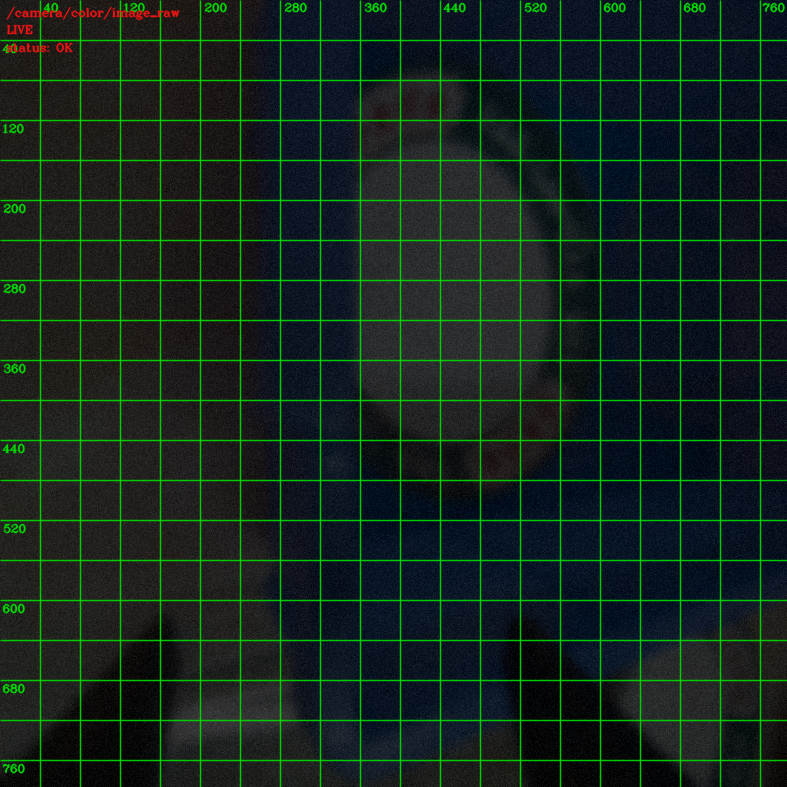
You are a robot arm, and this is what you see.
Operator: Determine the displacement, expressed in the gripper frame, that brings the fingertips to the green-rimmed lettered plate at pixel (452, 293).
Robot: Right: 54 mm / up: 30 mm / forward: 142 mm.
